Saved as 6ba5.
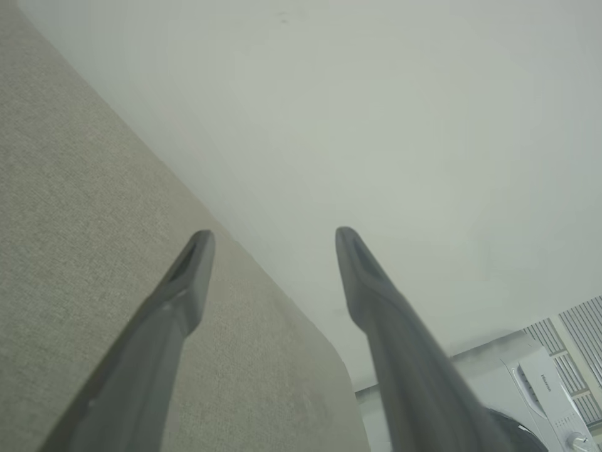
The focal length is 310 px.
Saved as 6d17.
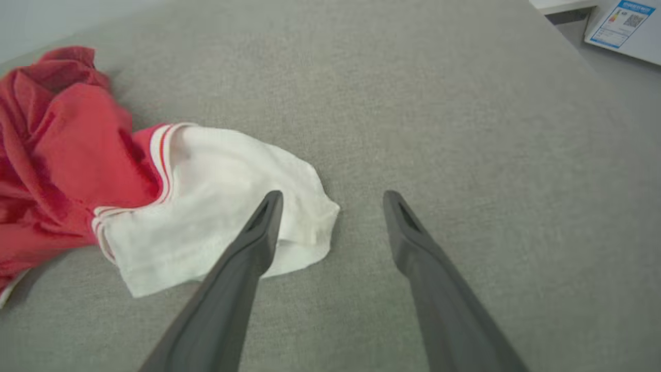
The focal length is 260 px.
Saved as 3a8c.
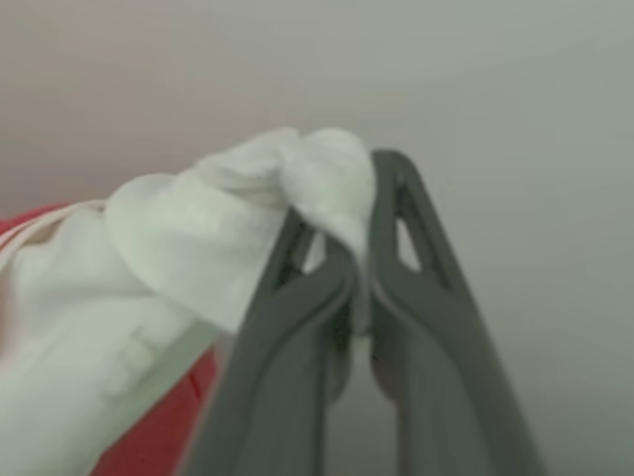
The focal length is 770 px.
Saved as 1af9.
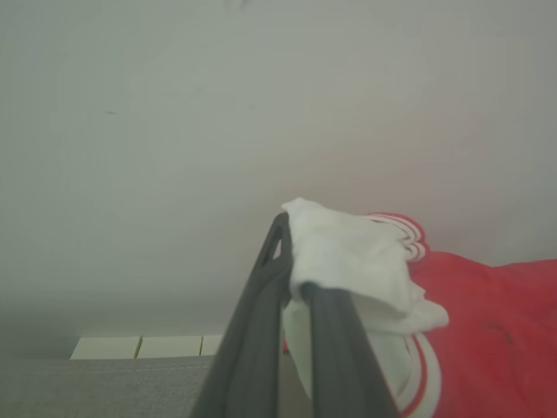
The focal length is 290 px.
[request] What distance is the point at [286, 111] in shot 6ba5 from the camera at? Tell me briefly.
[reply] 57.9 cm.
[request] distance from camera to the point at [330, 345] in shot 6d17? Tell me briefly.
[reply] That's 14.3 cm.
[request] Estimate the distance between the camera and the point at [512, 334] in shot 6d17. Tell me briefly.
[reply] Looks like 13.0 cm.
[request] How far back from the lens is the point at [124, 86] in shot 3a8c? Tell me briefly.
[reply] Somewhere near 35.7 cm.
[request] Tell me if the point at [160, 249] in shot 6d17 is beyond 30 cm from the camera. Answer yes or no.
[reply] No.
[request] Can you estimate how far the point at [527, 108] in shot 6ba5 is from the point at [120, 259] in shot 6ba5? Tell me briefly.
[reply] Around 80.1 cm.
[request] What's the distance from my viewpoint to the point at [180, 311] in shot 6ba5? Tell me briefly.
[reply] It's 8.0 cm away.
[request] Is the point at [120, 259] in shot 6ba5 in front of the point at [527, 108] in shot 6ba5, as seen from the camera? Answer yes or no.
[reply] Yes.
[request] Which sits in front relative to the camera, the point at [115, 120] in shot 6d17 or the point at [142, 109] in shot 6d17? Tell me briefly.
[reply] It's the point at [115, 120] in shot 6d17.
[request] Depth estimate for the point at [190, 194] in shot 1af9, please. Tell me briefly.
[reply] 30.3 cm from the camera.
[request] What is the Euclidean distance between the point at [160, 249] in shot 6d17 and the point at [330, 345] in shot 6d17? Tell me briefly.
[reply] Close to 11.0 cm.
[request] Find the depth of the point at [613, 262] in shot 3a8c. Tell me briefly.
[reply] 38.0 cm from the camera.
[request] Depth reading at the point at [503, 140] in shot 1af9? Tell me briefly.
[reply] 25.9 cm, roughly.
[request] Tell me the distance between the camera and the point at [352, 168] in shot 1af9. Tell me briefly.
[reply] Approximately 28.1 cm.
